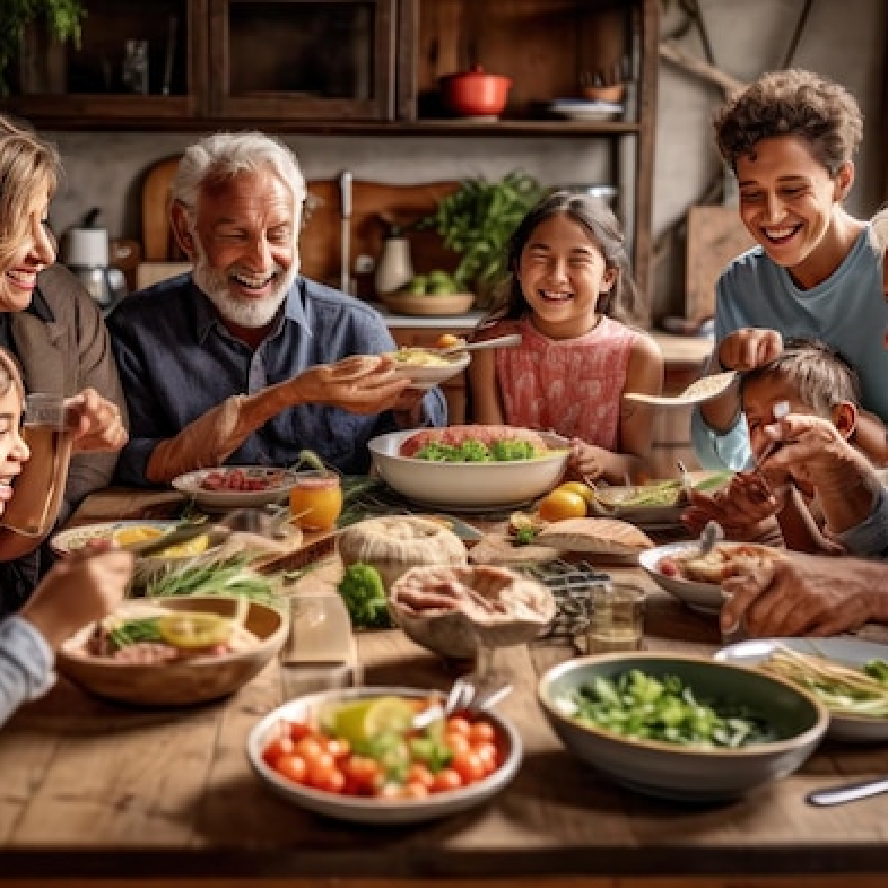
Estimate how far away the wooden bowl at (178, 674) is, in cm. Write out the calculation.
Edge pixels: (58, 651), (281, 651)
Actual size ≈ 25.5 cm
Size in the image = 281 − 58 = 223 px
Focal length ≈ 1310 px
Depth = focal length × actual size ÷ size in the image = 1310 × 25.5 ÷ 223 = 149.8 cm
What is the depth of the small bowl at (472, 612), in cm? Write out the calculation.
Edge pixels: (390, 614), (556, 611)
Actual size ≈ 20.6 cm
Size in the image = √((556 − 390)² + (614 − 611)²) = 166 px
Depth = focal length × actual size ÷ size in the image = 1310 × 20.6 ÷ 166 = 162.6 cm
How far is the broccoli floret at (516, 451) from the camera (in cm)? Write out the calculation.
Edge pixels: (490, 451), (536, 448)
Actual size ≈ 8.7 cm
Size in the image = √((536 − 490)² + (451 − 448)²) = 46 px
Depth = focal length × actual size ÷ size in the image = 1310 × 8.7 ÷ 46 = 247.8 cm
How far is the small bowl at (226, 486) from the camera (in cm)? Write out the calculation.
Edge pixels: (172, 487), (295, 475)
Actual size ≈ 23.5 cm
Size in the image = √((295 − 172)² + (487 − 475)²) = 124 px
Depth = focal length × actual size ÷ size in the image = 1310 × 23.5 ÷ 124 = 248.3 cm
